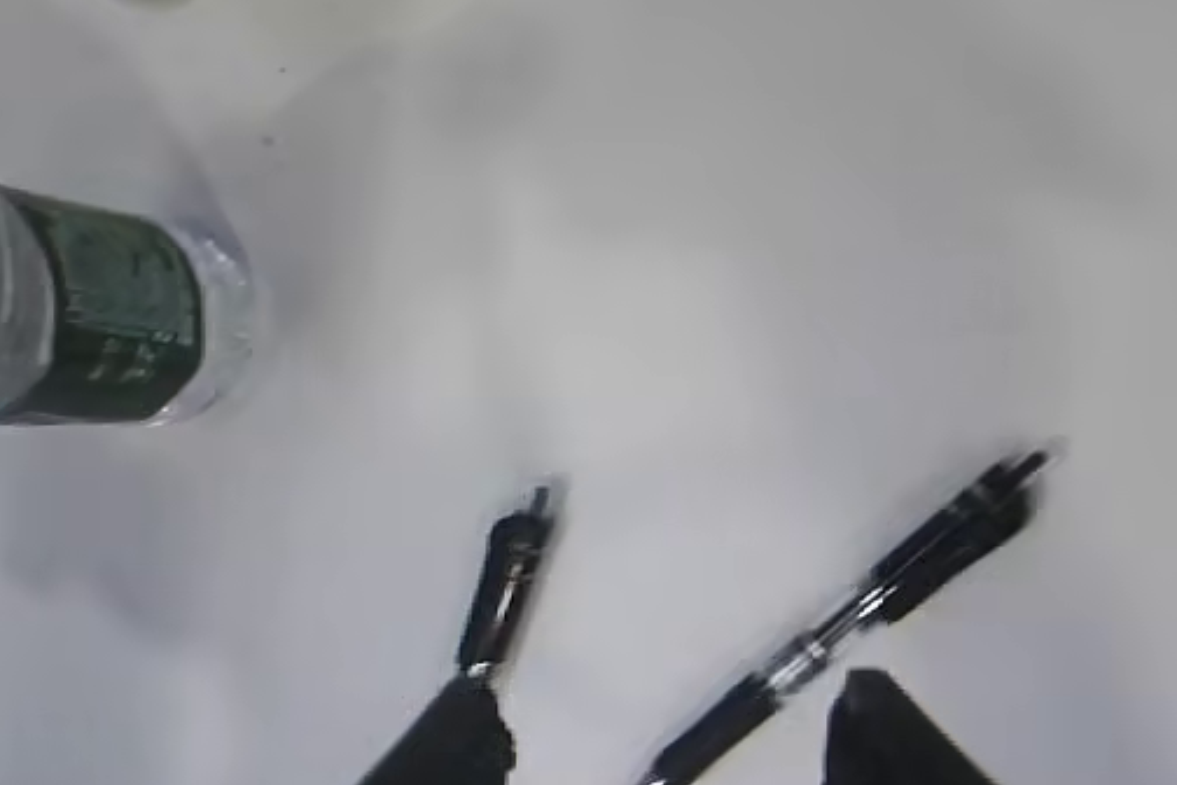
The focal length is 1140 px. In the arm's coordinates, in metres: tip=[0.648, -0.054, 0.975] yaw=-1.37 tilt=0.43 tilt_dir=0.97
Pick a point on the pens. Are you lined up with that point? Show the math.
Pens: at (503, 582)
Where the gripper would land: (860, 482)
Gap right in the image ≈ -0.095 m
Gap up in the image ≈ -0.030 m
Image right, in the arm's axes = (cos(yaw), sin(yaw)) = (cos(-1.37), sin(-1.37)) = (0.199, -0.980)
Image up, in the arm's axes = (-sin(yaw), cos(yaw)) = (0.980, 0.199)
Move = gap right · image right + gap up · image up = -0.095 · (0.199, -0.980) + (-0.030) · (0.980, 0.199) = (-0.048, 0.087) m
Goal = tip + move = (0.648, -0.054) + (-0.048, 0.087) = (0.600, 0.033) m
Length of the move = √((-0.048)² + 0.087²) = 0.099 m
Lined up (within 0.02 m)? 0.099 ≥ 0.02, so no
